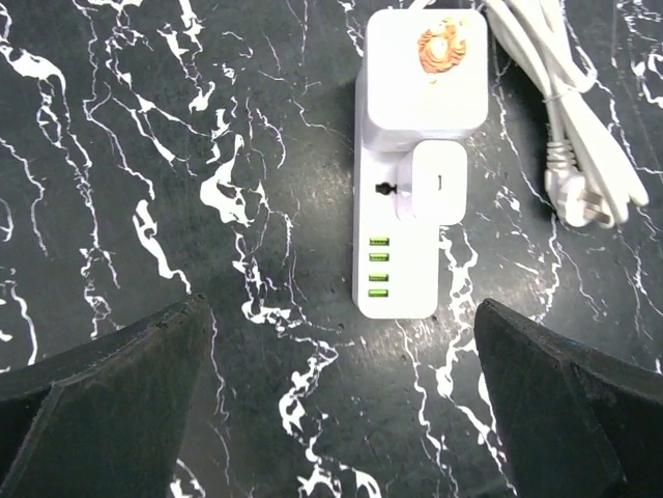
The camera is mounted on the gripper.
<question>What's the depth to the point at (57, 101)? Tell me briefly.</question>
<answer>The point at (57, 101) lies at roughly 28.5cm from the camera.</answer>
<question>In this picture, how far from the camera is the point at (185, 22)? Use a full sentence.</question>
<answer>The photo places the point at (185, 22) at a depth of 28.8cm.</answer>
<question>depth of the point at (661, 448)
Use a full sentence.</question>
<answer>The camera sees the point at (661, 448) at a depth of 6.0cm.</answer>
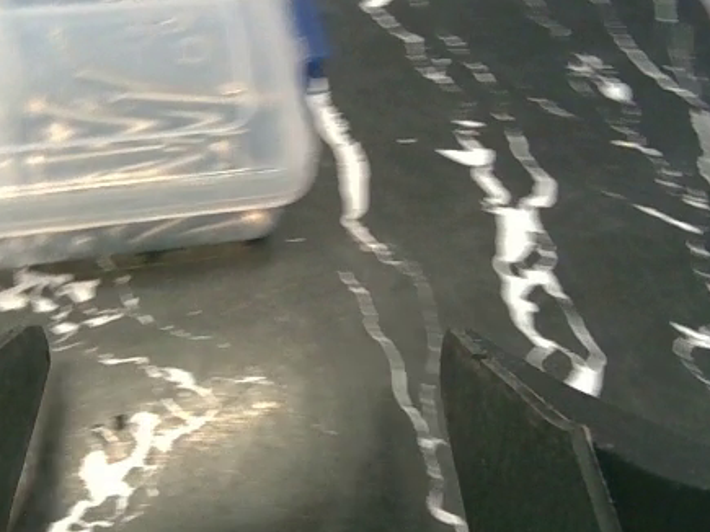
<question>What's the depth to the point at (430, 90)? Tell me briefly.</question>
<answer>The point at (430, 90) lies at roughly 21.8cm from the camera.</answer>
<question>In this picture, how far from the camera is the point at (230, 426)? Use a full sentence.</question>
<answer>The photo places the point at (230, 426) at a depth of 17.0cm.</answer>
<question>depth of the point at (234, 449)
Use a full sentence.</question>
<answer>The camera sees the point at (234, 449) at a depth of 16.8cm.</answer>
